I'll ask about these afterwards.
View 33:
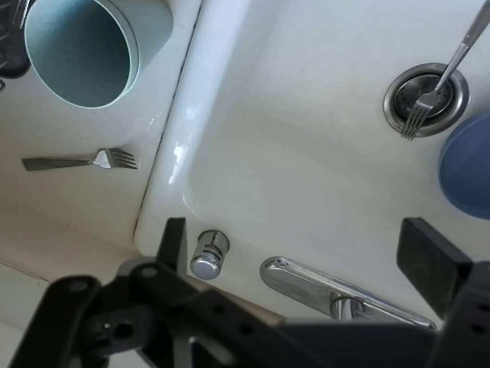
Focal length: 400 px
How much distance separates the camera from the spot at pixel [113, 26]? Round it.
38 cm
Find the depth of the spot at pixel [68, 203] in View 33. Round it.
57 cm
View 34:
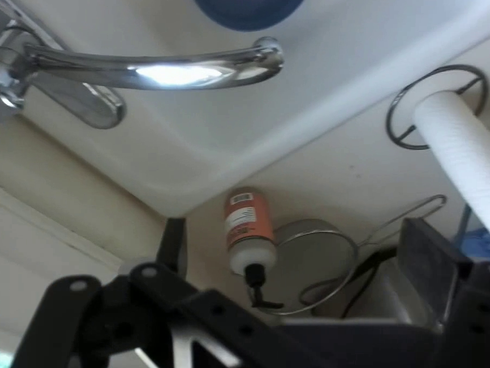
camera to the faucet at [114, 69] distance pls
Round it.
31 cm
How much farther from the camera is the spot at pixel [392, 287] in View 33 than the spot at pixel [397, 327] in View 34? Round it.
45 cm
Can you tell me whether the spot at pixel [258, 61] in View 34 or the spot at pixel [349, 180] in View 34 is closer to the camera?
the spot at pixel [258, 61] in View 34
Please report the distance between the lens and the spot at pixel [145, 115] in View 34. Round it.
47 cm
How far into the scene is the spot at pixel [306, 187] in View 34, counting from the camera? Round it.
60 cm
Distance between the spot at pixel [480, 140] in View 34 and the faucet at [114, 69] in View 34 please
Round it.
38 cm
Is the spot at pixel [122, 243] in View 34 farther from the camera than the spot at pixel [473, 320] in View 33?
yes
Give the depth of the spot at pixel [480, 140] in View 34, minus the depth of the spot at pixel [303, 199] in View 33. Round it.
-27 cm
